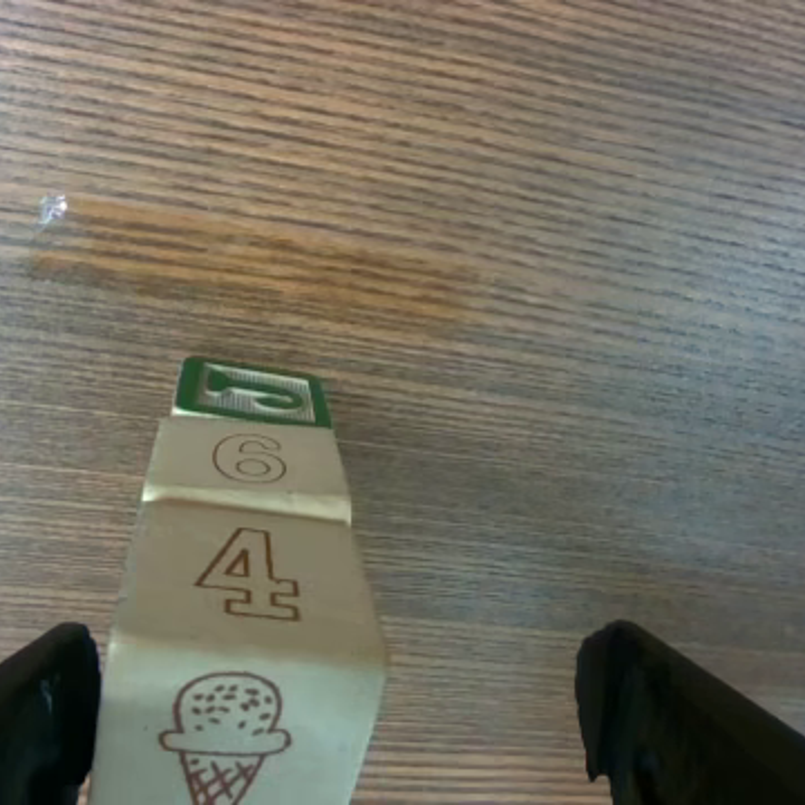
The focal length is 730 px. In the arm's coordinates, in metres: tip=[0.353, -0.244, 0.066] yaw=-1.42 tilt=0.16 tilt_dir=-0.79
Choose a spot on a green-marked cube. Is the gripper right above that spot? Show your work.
Green-marked cube: pixel (229, 390)
Going straight down, the gripper lands at: (347, 661)
Gap right in the image ≈ -0.016 m
Gap up in the image ≈ 0.017 m
Image right, in the arm's axes = (cos(yaw), sin(yaw)) = (cos(-1.42), sin(-1.42)) = (0.150, -0.989)
Image up, in the arm's axes = (-sin(yaw), cos(yaw)) = (0.989, 0.150)
Move = gap right × image right + gap up × image up = -0.016 × (0.150, -0.989) + 0.017 × (0.989, 0.150) = (0.014, 0.018) m
Target = tip + move = (0.353, -0.244) + (0.014, 0.018) = (0.367, -0.226) m
Length of the move = √(0.014² + 0.018²) = 0.023 m
Lined up (within 0.02 m)? 0.023 ≥ 0.02, so no
